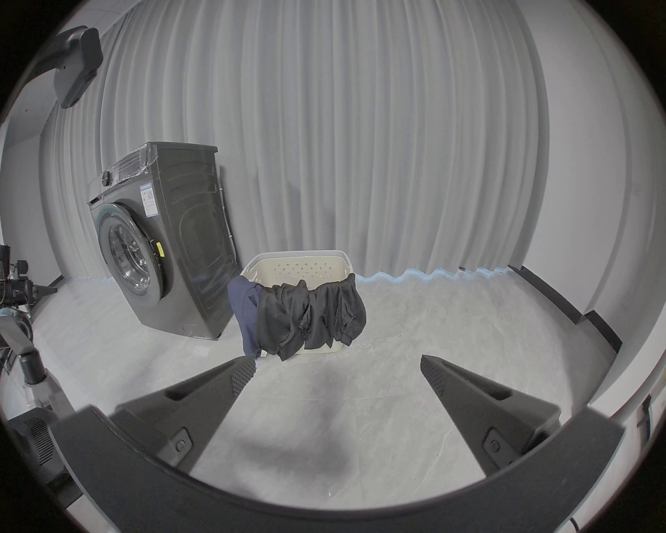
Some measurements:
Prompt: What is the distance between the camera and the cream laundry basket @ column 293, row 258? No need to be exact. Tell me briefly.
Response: It's about 75 cm away.

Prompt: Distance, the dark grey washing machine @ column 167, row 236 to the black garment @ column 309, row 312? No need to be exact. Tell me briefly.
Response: About 54 cm apart.

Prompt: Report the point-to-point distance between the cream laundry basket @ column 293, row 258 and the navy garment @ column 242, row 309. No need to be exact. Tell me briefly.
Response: Approximately 32 cm.

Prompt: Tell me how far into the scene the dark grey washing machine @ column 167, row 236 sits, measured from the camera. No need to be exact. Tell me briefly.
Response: It's roughly 47 cm from the lens.

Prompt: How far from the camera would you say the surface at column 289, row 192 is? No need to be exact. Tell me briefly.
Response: The surface at column 289, row 192 sits about 97 cm away.

